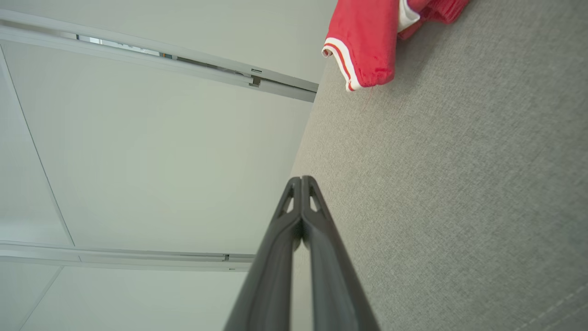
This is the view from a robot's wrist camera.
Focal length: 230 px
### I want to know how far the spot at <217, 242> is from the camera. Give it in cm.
122.2 cm

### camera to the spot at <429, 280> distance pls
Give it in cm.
17.6 cm

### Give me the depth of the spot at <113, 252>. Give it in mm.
1061 mm

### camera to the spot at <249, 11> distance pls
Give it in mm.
670 mm

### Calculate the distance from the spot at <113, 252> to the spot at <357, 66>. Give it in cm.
135.3 cm

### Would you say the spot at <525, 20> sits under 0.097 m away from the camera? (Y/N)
N

